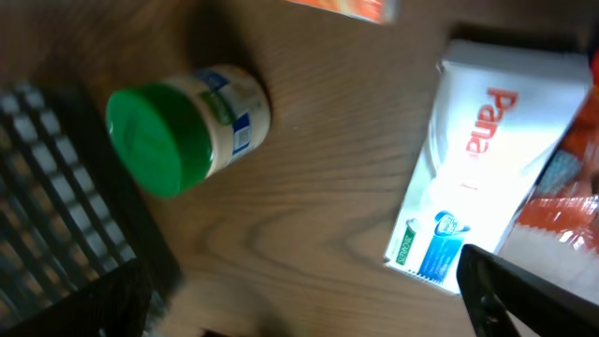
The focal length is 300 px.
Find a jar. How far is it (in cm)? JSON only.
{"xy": [188, 122], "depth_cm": 16.3}
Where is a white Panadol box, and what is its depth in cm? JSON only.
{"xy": [512, 90], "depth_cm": 11.5}
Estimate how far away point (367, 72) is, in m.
0.168
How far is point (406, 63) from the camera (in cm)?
15.5
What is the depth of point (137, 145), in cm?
17.4
